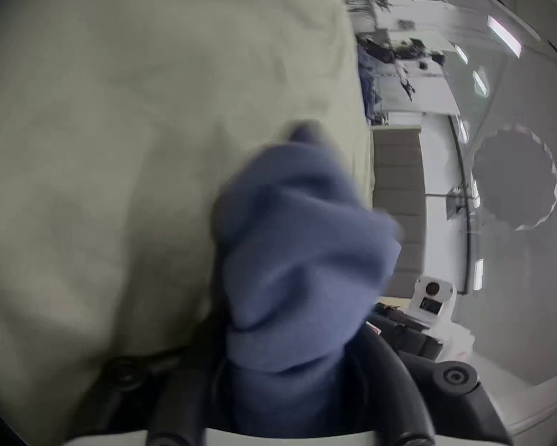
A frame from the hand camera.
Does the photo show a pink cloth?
No.
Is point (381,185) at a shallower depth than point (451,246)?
Yes.
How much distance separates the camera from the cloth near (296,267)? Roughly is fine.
Around 63 mm.
